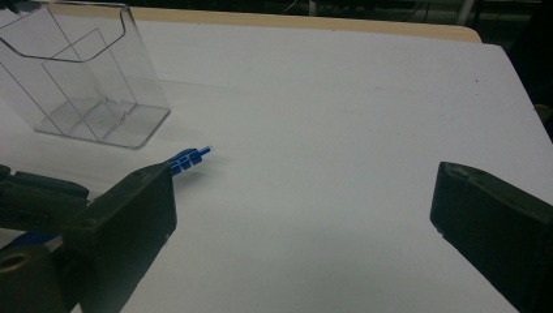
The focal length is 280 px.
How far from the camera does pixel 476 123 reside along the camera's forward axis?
24.7 cm

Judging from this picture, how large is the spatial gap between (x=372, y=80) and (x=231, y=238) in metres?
0.217

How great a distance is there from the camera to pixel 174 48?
1.226 ft

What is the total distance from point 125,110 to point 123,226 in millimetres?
202

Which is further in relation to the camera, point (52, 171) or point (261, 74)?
point (261, 74)

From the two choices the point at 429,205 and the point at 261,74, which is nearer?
the point at 429,205

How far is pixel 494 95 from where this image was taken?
0.886ft

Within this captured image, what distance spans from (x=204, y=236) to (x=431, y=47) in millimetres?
331

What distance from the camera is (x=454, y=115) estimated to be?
255 millimetres

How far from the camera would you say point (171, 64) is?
0.346m

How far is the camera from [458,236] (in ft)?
0.267

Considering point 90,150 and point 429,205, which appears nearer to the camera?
point 429,205

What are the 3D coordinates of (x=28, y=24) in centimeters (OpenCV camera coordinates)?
(-19.9, -10.6, 22.6)

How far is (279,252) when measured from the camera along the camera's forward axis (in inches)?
7.05

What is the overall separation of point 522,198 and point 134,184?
0.095m

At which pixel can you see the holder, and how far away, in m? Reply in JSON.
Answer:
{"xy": [90, 84], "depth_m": 0.198}

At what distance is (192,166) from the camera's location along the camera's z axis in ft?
0.761

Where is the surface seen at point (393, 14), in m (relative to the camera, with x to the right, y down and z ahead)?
(0.687, -0.826, 1.650)
